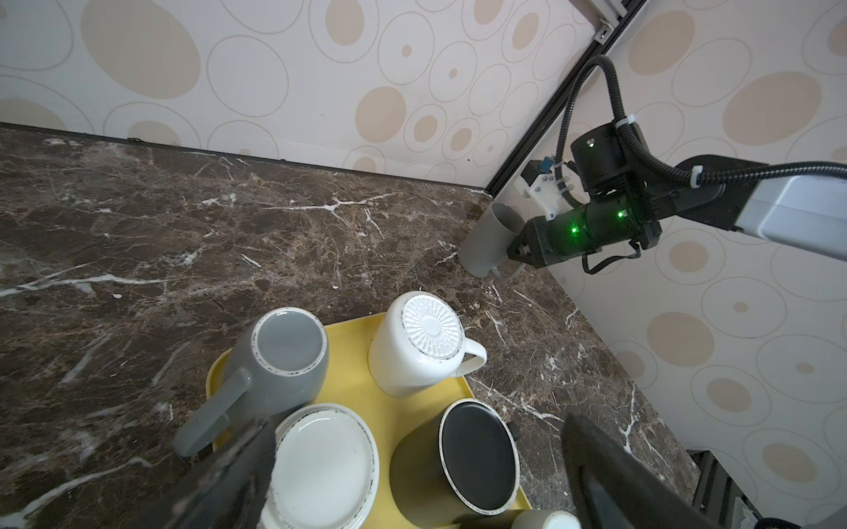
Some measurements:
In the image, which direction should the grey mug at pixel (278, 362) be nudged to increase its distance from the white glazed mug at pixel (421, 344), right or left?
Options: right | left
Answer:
left
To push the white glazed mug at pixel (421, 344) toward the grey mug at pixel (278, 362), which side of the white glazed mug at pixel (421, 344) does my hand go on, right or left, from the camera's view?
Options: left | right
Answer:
right
